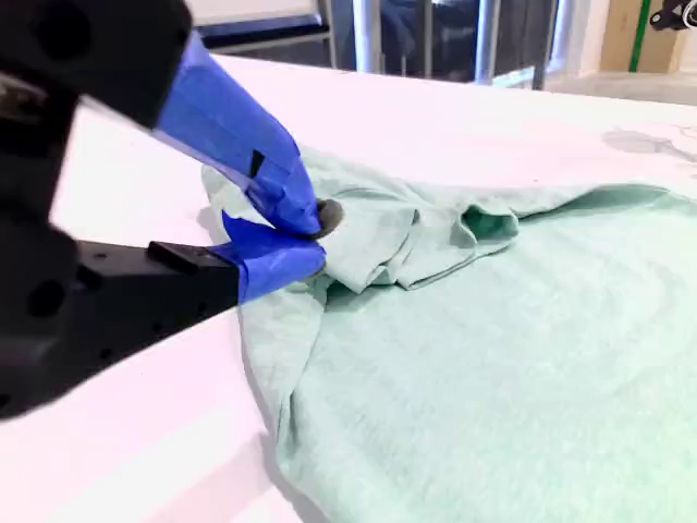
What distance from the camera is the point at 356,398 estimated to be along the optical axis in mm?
117

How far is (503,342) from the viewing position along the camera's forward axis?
13.5 centimetres

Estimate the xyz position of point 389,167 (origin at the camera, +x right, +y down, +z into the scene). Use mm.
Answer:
(10, -55, 275)

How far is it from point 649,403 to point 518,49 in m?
3.069

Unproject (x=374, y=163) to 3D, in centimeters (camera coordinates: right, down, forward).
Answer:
(0.1, -5.9, 28.1)

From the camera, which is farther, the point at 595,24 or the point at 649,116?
the point at 595,24

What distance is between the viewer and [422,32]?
240.6 cm

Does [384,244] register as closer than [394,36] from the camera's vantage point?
Yes

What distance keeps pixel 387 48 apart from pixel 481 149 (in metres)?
2.322

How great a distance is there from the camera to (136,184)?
0.859 ft

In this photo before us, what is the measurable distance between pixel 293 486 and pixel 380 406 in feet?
0.088

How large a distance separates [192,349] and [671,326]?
14.1 centimetres

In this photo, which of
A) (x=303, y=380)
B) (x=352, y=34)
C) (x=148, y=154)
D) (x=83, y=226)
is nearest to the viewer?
(x=303, y=380)

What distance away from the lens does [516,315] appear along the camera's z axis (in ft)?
0.477

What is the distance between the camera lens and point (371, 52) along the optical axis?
232.1 cm

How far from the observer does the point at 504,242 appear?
0.178 metres

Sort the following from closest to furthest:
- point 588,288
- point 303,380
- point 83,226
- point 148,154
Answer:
point 303,380
point 588,288
point 83,226
point 148,154

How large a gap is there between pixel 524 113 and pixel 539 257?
225 mm

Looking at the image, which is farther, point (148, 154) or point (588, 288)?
point (148, 154)

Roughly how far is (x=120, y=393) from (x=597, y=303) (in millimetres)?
141

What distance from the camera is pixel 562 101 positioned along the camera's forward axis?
37.6 centimetres

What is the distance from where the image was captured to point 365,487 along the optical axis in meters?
0.096

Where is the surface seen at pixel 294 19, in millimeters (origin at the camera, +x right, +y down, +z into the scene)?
(-249, -816, 1512)
